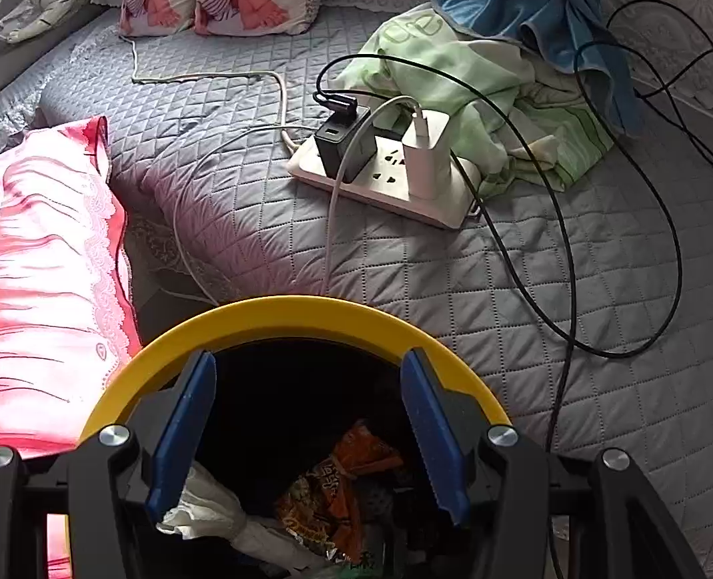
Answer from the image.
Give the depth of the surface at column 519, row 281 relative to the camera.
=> 32.5 cm.
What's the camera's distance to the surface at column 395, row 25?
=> 45.3 cm.
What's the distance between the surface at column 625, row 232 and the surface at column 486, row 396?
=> 27.5 cm.
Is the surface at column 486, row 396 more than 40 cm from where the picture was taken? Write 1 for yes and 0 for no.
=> 0
